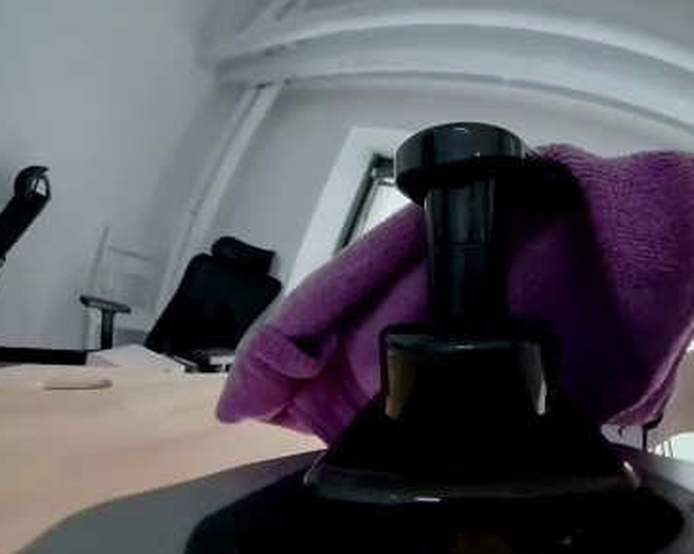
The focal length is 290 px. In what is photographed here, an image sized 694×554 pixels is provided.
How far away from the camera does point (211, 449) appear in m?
0.361

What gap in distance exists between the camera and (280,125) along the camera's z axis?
6.371 ft

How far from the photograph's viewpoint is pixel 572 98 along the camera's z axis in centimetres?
87.7

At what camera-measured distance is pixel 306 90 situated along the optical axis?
1.881 metres

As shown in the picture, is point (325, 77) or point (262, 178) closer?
point (325, 77)

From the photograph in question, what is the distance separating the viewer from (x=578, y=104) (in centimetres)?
88.3

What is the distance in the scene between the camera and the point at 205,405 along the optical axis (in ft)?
1.543

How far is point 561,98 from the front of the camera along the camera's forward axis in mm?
921

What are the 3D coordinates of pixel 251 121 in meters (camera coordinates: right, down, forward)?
(-0.637, -0.952, 1.808)

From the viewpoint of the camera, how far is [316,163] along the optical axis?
166.7 cm

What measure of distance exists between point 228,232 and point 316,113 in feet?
2.967

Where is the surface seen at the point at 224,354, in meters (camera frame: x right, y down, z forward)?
(-0.430, 0.254, 1.021)

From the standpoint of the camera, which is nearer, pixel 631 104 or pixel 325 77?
pixel 631 104

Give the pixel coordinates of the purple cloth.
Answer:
(652, 276)

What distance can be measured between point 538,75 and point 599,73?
24.2cm

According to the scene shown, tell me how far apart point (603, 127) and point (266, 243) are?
1810mm

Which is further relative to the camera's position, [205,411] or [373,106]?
[373,106]

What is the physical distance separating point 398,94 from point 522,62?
76.6cm

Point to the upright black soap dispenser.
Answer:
(455,293)
